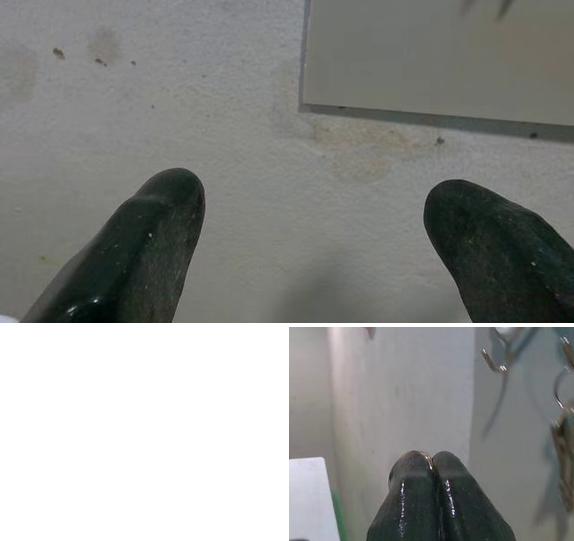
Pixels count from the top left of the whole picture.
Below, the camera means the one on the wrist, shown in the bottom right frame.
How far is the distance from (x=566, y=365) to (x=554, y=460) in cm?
5.1

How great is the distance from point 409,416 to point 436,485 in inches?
13.68

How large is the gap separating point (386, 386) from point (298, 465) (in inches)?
22.13

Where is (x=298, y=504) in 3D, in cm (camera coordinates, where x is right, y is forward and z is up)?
(-30.7, 60.6, -16.4)

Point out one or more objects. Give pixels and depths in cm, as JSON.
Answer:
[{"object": "bare hook", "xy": [490, 361], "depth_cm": 21.6}]

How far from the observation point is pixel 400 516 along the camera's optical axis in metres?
0.062

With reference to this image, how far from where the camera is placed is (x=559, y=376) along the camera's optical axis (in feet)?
0.505

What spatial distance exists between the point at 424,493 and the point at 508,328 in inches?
6.24

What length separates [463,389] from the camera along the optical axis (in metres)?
0.258

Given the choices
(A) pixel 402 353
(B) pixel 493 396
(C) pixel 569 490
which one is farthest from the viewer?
(A) pixel 402 353

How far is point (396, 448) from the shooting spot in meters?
0.498

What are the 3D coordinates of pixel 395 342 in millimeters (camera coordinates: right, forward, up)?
(-62, 472, 157)

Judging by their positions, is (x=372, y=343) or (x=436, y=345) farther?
(x=372, y=343)

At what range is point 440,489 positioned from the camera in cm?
7.3

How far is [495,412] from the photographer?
21.2cm

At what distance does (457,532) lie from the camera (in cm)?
6.1

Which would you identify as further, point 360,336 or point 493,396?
point 360,336

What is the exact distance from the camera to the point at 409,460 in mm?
87
